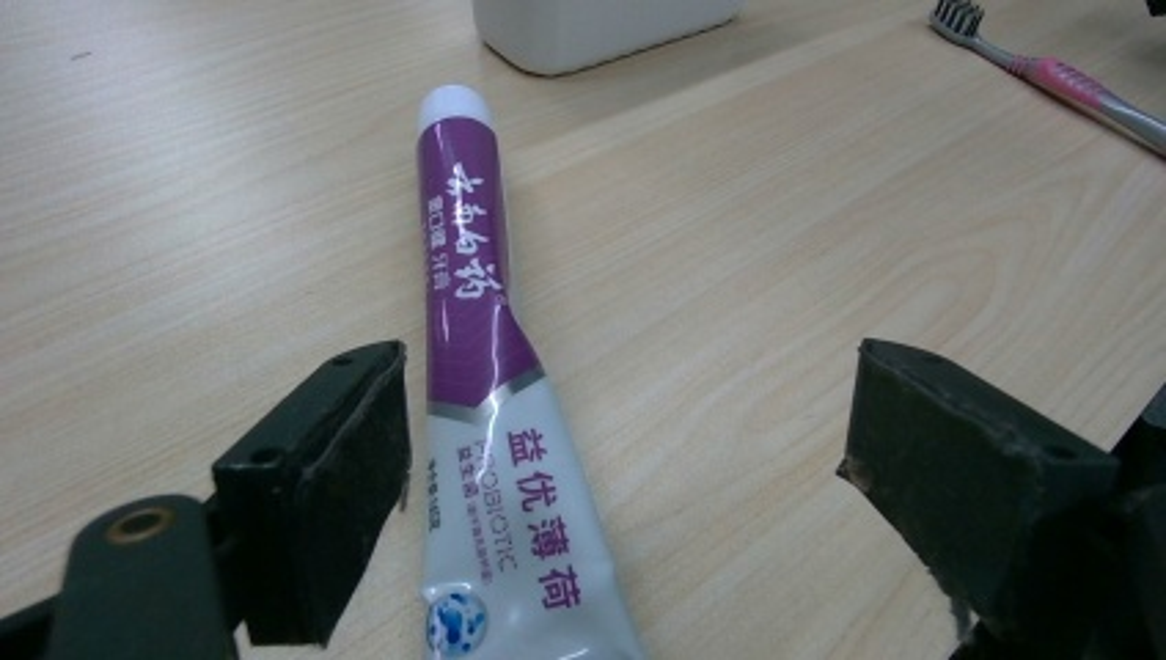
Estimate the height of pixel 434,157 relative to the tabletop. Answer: 0.029 m
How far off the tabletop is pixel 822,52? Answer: 0.000 m
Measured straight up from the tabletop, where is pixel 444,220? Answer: 0.027 m
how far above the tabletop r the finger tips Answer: 0.052 m
